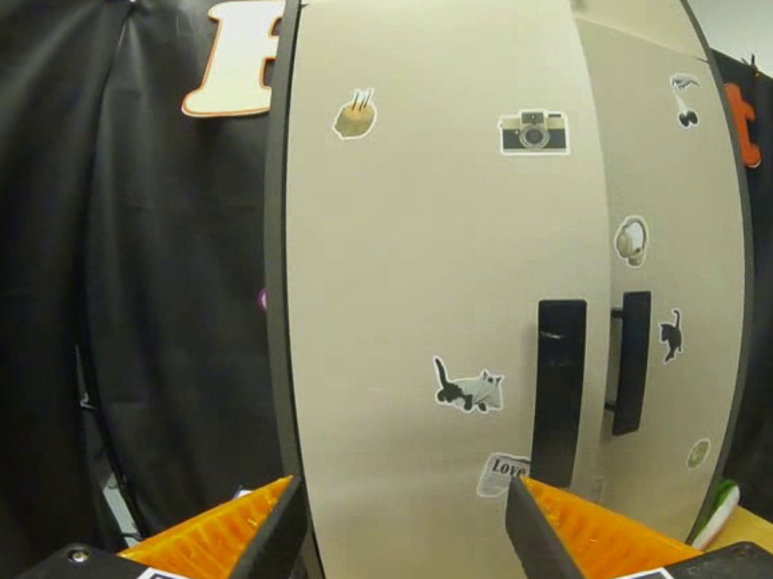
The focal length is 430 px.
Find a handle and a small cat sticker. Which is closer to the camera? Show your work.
Handle: pixel (639, 306), depth ≈ 26.1 cm
Small cat sticker: pixel (467, 393), depth ≈ 29.3 cm
Compare the depths: 26.1 < 29.3
Answer: handle
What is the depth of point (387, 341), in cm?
30.8
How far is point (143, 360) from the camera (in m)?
0.633
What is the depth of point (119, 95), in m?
0.578
